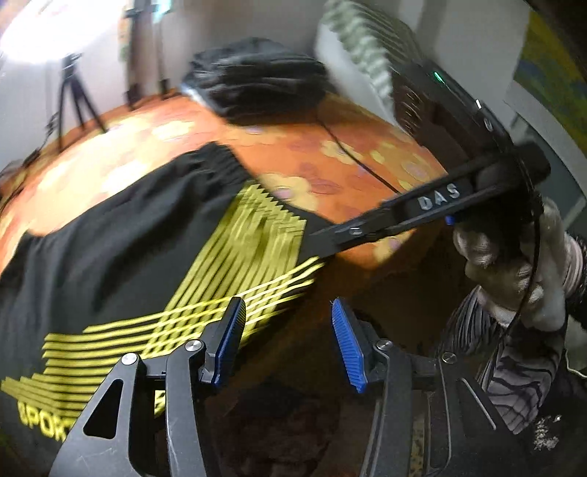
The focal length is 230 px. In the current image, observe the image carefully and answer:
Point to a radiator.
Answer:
[367, 47]

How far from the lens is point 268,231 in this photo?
0.18m

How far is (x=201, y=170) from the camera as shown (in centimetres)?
20.5

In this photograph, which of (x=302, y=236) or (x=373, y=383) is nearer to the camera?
(x=373, y=383)

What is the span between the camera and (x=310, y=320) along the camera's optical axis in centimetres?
16.2

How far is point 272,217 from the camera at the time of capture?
0.19m

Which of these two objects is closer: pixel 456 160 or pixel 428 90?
pixel 428 90

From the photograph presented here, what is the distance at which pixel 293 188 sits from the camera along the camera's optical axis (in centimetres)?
24.3

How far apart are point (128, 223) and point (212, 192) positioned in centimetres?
8.6

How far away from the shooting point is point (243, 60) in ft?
0.84

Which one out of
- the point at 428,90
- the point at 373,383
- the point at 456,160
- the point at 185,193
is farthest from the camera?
the point at 185,193

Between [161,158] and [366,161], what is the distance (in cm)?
29.5

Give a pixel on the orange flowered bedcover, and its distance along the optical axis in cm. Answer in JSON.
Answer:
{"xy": [330, 153], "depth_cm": 30.4}

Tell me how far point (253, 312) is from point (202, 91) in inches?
15.39

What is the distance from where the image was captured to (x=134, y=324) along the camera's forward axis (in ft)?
0.42

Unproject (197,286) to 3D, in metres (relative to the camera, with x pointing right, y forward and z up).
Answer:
(-0.068, 0.156, -0.032)

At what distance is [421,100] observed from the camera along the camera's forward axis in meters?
0.11

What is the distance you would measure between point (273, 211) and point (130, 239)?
12.8 cm

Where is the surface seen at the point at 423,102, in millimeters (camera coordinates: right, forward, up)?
(87, 105, 91)
